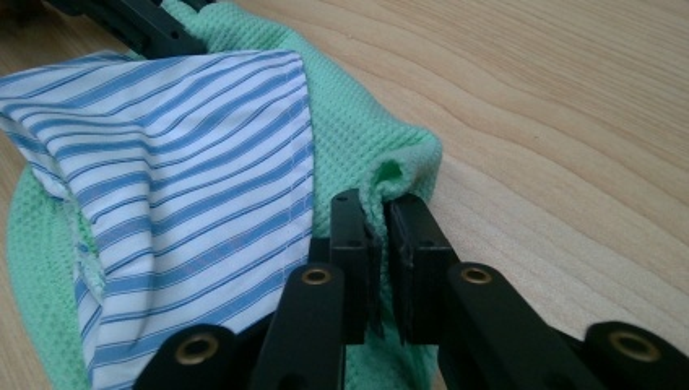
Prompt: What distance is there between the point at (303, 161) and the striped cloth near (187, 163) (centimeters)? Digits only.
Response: 4

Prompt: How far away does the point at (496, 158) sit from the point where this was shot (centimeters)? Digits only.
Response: 13

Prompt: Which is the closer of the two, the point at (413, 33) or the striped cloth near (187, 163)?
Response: striped cloth near (187, 163)

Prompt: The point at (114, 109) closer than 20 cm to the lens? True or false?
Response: True.

